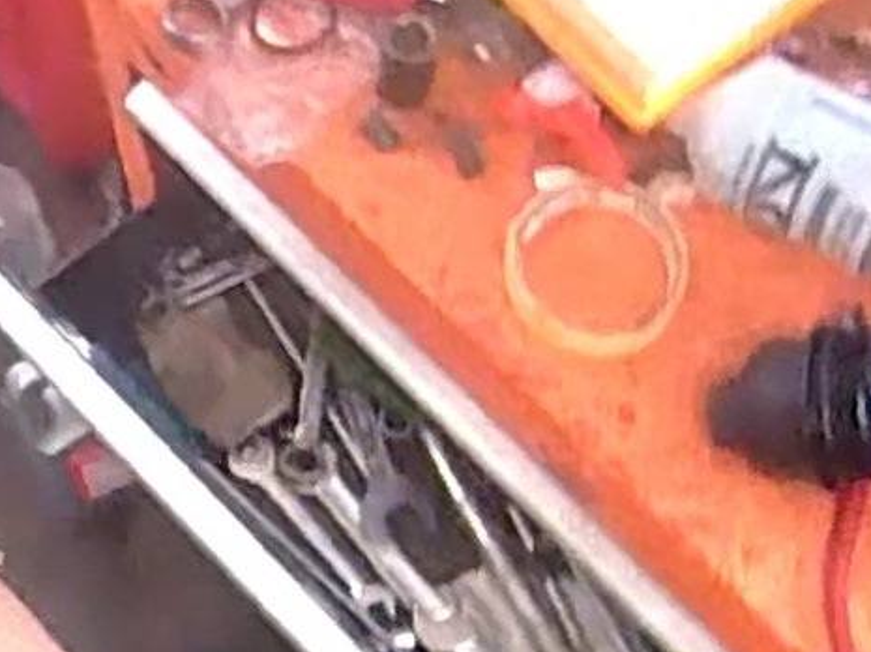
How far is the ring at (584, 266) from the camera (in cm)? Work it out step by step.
Edge pixels: (593, 180), (593, 360)
True span ~ 8.6 cm
Apparent span = 360 - 180 = 180 px
Focal length ~ 1420 px
Distance from the camera = focal length * true span / apparent span = 1420 * 8.6 / 180 = 67.8 cm
